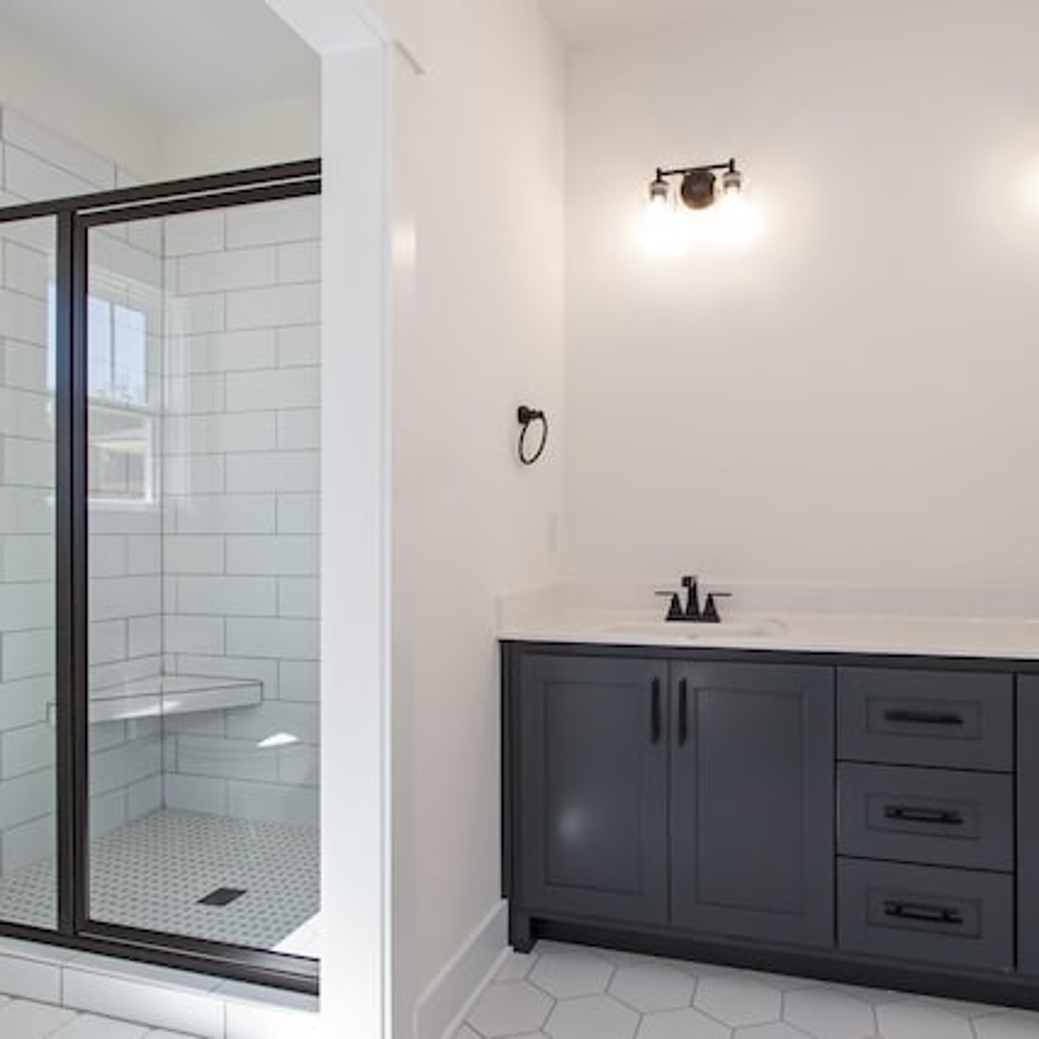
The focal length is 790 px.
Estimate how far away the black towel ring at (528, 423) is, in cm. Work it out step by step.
Edges: (529, 405), (530, 466)
Real span ≈ 17.6 cm
Apparent span = √((530 − 529)² + (466 − 405)²) = 61 px
Distance from the camera = focal length × real span / apparent span = 790 × 17.6 / 61 = 227.9 cm
